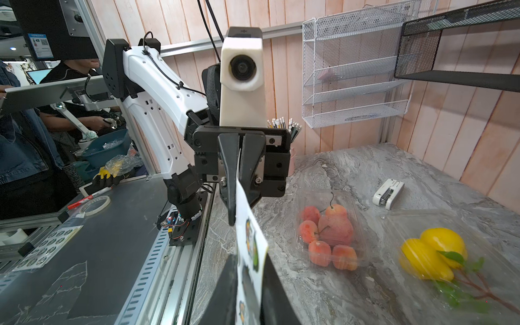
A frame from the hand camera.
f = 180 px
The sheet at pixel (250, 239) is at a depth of 2.8 inches.
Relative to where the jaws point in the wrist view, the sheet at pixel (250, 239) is 1.2 inches up.
